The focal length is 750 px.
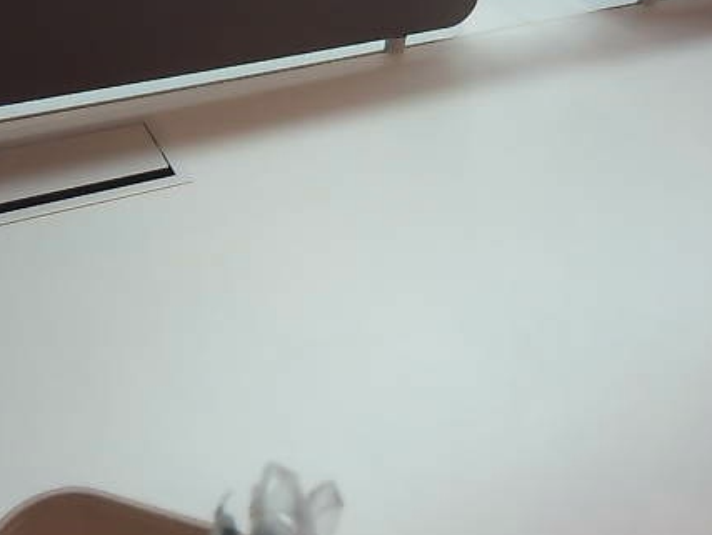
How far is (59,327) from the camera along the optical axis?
0.532 metres

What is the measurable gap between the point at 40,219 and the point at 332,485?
33.7cm

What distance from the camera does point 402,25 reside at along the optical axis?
850 mm

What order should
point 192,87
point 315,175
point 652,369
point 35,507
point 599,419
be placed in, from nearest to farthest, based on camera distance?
point 35,507 → point 599,419 → point 652,369 → point 315,175 → point 192,87

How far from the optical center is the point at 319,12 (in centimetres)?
78.1

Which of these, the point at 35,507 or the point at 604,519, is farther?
the point at 604,519

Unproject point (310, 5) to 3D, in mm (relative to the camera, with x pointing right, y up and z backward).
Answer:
(-46, 268, -769)

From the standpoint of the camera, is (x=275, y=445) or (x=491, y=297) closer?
(x=275, y=445)

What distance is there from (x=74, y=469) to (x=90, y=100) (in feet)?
1.394

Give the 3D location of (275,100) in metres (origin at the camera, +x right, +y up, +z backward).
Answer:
(-0.084, 0.174, -0.784)

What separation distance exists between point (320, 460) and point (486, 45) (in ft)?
2.031

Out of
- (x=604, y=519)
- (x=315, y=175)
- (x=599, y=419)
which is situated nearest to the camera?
(x=604, y=519)

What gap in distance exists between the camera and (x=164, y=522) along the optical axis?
1.268 ft

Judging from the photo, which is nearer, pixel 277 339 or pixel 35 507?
pixel 35 507

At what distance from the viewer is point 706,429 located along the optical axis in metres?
0.528

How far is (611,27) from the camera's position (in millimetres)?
991

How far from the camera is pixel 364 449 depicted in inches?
19.11

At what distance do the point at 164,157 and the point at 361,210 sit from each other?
192 millimetres

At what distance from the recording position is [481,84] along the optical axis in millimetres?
850

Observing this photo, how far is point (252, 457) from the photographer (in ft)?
1.549

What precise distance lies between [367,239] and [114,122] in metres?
0.286

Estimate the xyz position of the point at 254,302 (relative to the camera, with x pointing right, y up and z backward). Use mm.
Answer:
(-77, -27, -569)

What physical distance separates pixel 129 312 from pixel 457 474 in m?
0.258
